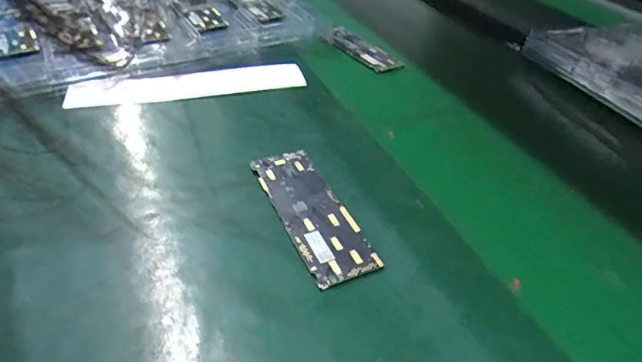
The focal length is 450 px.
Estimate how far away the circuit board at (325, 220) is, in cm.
31.1
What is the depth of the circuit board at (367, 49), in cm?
54.9
